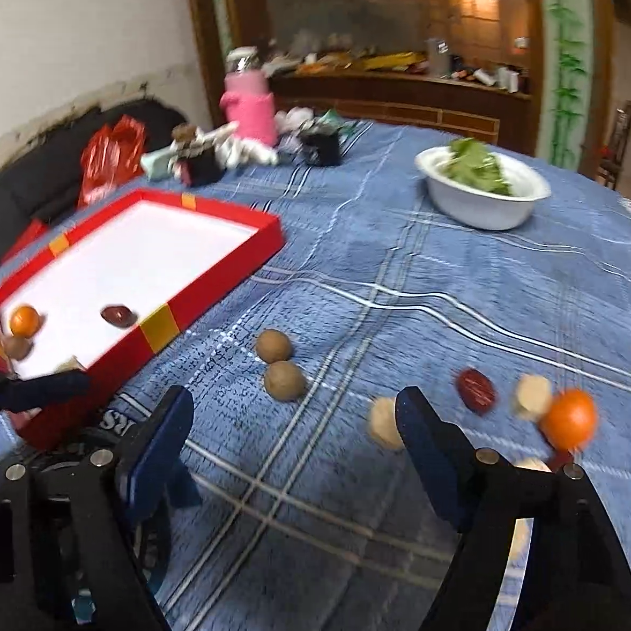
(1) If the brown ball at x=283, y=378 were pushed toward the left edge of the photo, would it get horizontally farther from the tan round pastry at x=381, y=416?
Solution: yes
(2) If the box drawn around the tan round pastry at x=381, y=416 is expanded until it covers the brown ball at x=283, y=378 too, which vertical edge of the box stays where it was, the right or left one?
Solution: right
